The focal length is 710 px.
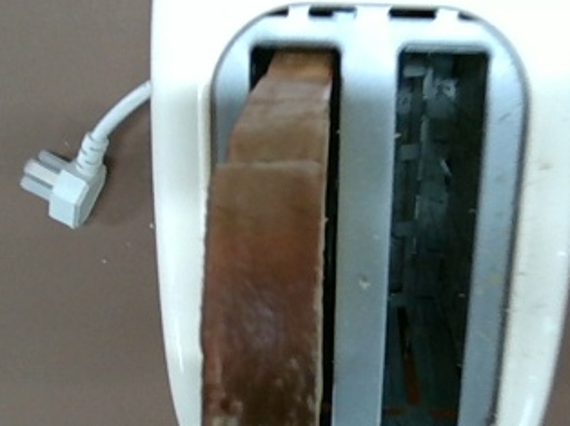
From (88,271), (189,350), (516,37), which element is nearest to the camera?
(516,37)

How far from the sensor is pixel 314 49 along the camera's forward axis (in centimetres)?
20.1

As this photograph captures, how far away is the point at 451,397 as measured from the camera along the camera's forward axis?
234mm

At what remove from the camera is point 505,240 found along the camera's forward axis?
205 mm

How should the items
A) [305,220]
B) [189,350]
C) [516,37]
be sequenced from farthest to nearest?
[189,350] > [516,37] > [305,220]

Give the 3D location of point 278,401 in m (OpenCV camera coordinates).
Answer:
(-0.001, 0.032, 0.120)

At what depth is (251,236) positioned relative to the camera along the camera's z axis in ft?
0.400

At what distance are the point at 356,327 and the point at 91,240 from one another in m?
0.216

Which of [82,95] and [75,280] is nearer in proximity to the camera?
[82,95]

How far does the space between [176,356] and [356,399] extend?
0.197ft

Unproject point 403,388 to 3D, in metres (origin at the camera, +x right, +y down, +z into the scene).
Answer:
(0.042, 0.062, 0.247)

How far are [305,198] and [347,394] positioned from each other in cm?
12.3

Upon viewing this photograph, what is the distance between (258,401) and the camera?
4.73 inches

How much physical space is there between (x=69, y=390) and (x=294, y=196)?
344 millimetres

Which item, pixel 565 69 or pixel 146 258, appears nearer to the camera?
pixel 565 69

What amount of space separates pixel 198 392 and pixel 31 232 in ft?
0.673

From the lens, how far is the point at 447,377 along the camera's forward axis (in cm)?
23.6

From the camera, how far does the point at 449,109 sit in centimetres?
21.7

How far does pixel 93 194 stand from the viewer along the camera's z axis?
14.69 inches

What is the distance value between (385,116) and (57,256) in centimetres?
25.7

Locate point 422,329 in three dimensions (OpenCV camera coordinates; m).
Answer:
(0.048, 0.040, 0.242)

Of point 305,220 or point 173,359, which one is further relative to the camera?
point 173,359

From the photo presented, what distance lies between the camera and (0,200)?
392mm
